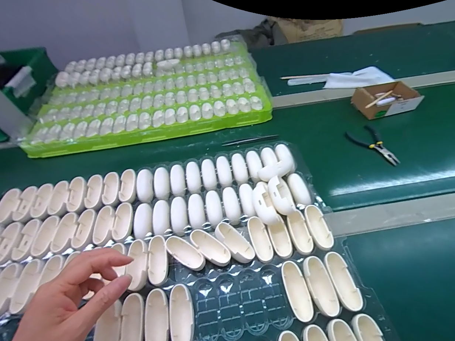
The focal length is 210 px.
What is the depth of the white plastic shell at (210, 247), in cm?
31.9
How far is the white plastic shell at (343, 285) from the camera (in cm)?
28.8
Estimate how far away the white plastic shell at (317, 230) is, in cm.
33.3
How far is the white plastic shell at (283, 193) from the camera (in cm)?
35.4
